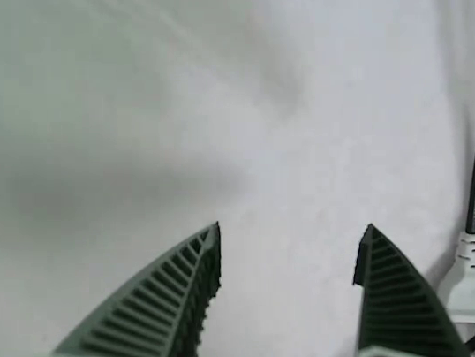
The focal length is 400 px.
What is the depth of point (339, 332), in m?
0.183
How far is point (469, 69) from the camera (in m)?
0.146
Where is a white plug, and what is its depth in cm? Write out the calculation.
Position in the image: (465, 292)
Opposite edges: (457, 246), (468, 322)
Size in the image = √((468 - 457)² + (322 - 246)²) = 77 px
True size ≈ 3.2 cm
Depth = focal length · true size / size in the image = 400 · 3.2 / 77 = 16.6 cm
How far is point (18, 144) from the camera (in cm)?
15.6
